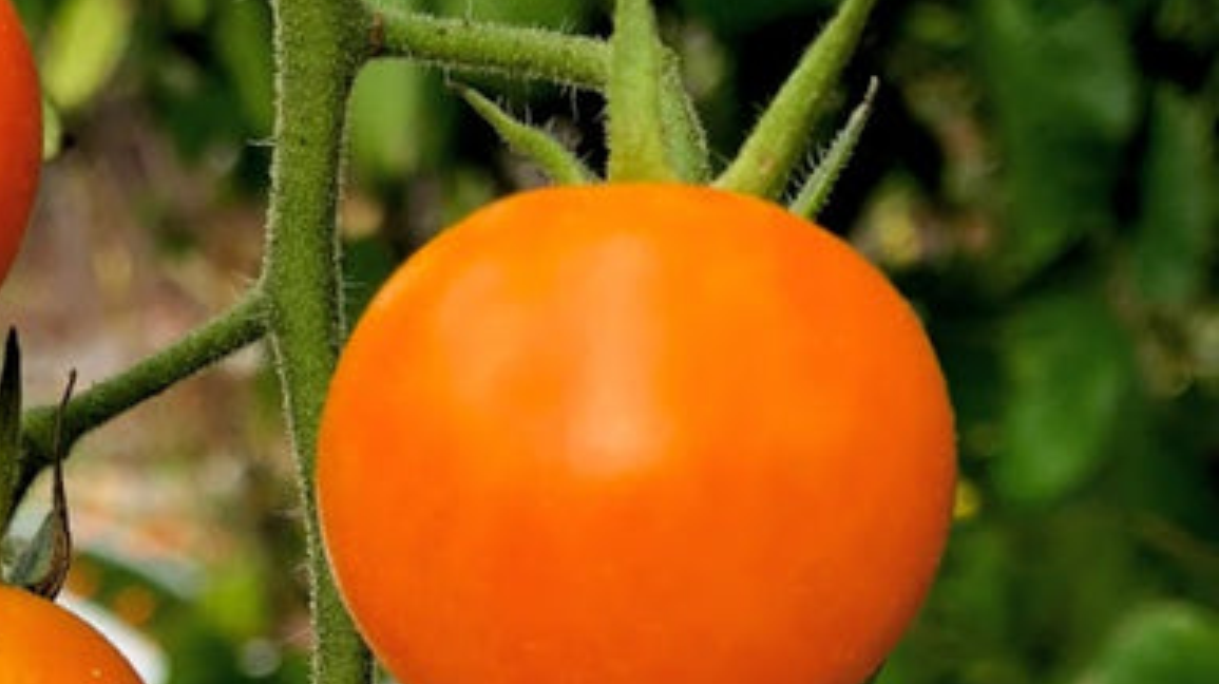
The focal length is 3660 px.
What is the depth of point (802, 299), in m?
0.176
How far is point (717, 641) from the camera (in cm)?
17.8
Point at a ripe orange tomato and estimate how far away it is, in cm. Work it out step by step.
Pixel: (634, 476)
Endpoints: (324, 501), (951, 444)
Apparent size = √((951 − 324)² + (501 − 444)²) = 630 px
Actual size ≈ 3.0 cm
Depth = focal length × actual size / apparent size = 3660 × 3.0 / 630 = 17.4 cm
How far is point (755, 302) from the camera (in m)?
0.175
